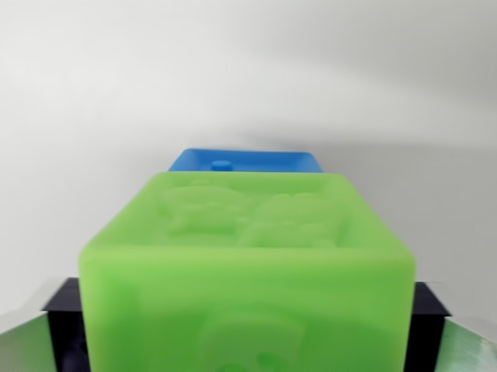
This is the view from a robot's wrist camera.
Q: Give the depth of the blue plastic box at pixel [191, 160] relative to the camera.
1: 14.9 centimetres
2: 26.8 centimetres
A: 1
